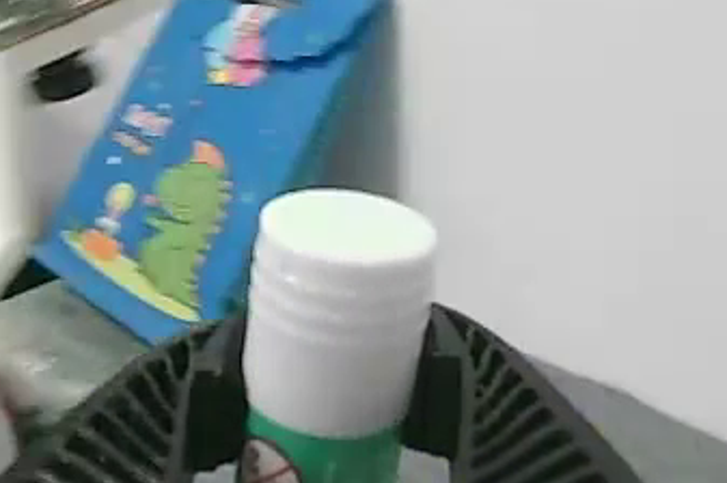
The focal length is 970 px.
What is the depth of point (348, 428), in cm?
11.6
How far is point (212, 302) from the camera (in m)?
0.597
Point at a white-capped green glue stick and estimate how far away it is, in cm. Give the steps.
Pixel: (318, 430)
Edge pixels: (246, 423), (399, 436)
Size in the image = √((399 − 246)² + (436 − 423)²) = 154 px
Actual size ≈ 1.9 cm
Depth = focal length × actual size / size in the image = 970 × 1.9 / 154 = 12.0 cm
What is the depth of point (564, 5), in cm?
54.4
